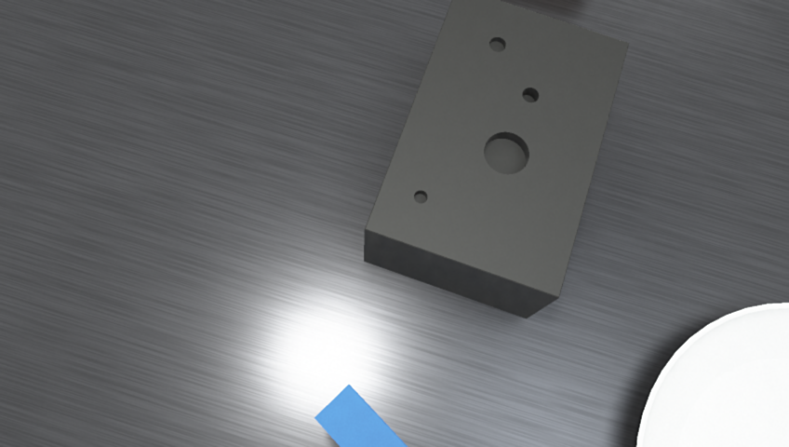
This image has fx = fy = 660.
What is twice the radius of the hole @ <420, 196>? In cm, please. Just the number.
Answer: 0.8
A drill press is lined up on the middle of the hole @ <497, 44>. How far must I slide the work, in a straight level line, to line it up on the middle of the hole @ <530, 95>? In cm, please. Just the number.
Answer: 3.9
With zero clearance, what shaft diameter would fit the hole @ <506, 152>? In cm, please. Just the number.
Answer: 2.7
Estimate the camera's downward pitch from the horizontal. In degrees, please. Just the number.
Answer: 73
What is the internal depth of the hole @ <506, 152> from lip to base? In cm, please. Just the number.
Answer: 1.0
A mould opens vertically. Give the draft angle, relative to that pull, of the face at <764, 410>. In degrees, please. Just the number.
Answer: 90
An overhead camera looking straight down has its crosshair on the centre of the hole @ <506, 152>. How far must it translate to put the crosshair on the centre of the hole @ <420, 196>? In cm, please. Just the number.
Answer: 5.9
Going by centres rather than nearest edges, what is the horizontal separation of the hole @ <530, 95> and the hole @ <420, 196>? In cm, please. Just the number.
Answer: 9.6
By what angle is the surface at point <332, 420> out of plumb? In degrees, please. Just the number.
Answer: 90
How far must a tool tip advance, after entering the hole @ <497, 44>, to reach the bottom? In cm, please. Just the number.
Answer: 0.5
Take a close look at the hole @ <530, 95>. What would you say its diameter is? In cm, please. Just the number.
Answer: 1.0
